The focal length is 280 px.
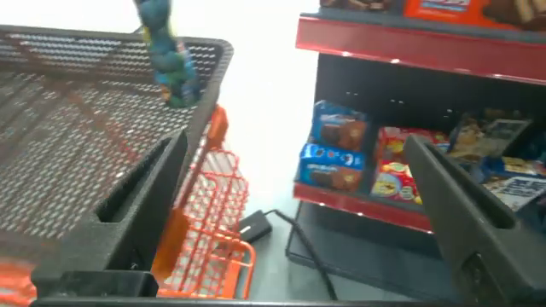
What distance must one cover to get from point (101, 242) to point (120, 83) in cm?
49.4

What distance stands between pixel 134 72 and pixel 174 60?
155 millimetres

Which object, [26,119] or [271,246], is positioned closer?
[26,119]

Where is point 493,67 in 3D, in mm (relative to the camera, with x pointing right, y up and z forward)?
(265, 107, 330)

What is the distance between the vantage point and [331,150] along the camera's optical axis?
0.61 metres

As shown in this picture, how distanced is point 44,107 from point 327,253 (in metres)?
0.85

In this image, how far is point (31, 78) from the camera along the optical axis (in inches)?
19.73

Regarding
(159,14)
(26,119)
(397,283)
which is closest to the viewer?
(159,14)

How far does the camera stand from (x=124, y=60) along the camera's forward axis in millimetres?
470

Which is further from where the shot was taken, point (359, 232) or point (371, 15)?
point (359, 232)

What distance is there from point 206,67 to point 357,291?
84.9 centimetres

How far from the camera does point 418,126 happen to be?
26.22 inches

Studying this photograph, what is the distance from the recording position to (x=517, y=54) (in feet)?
1.04

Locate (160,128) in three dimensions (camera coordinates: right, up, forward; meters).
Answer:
(-0.167, 0.043, 0.415)

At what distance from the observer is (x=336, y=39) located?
0.36 metres

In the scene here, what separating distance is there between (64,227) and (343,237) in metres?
0.84

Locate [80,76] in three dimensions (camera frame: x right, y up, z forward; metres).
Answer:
(-0.347, 0.146, 0.499)

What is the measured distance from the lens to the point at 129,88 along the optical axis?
480 mm

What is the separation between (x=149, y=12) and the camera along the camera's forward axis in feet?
1.03

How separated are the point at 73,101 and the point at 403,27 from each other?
511mm

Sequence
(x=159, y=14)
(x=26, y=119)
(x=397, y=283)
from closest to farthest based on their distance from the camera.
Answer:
(x=159, y=14) < (x=26, y=119) < (x=397, y=283)

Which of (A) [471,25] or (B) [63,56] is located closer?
(A) [471,25]

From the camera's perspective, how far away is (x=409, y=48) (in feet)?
1.12
